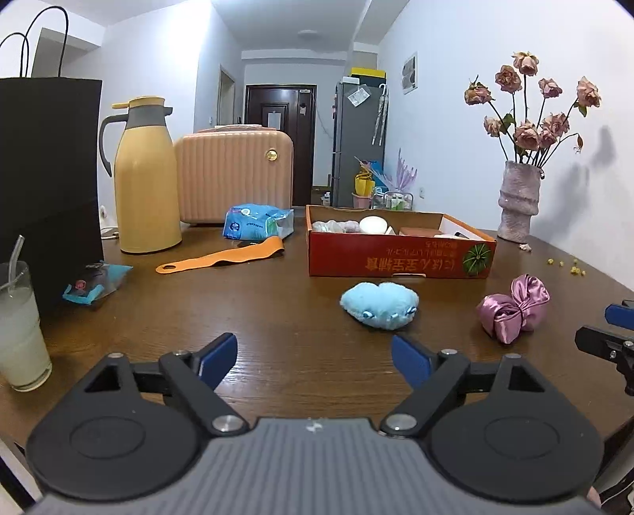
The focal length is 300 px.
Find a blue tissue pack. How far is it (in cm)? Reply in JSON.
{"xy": [254, 222], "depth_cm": 60.0}
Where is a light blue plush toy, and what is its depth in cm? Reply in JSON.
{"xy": [388, 306], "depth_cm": 31.4}
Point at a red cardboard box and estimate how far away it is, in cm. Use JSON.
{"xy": [335, 254], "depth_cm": 44.2}
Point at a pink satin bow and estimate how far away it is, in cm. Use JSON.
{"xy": [505, 315], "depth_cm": 28.5}
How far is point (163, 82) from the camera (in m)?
2.286
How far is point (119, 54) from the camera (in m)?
2.085
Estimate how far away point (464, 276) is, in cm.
46.8
